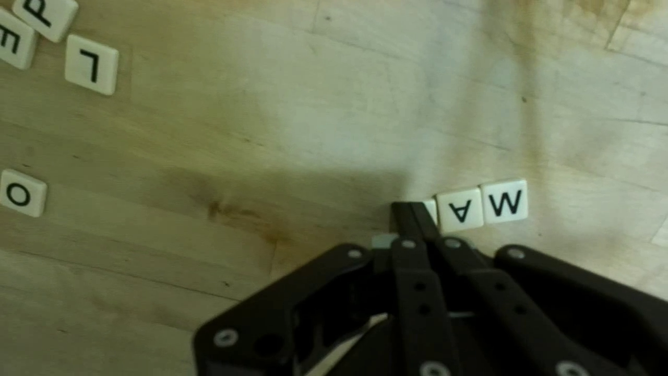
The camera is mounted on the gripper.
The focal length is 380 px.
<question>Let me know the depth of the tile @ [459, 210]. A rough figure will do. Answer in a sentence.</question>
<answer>Looking through the camera, the tile @ [459, 210] is about 17 centimeters away.</answer>
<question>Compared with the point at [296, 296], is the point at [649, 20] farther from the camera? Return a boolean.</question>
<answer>True</answer>
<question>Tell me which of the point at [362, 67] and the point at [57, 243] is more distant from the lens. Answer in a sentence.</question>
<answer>Comparing the point at [57, 243] and the point at [362, 67], the more distant object is the point at [57, 243].</answer>
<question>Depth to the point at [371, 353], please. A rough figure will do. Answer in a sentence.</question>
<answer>The range from the camera to the point at [371, 353] is 8 centimeters.</answer>
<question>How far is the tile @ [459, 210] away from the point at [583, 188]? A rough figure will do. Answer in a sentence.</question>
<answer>The straight-line distance between the tile @ [459, 210] and the point at [583, 188] is 5 centimeters.</answer>
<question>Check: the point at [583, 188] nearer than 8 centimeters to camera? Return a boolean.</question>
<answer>False</answer>
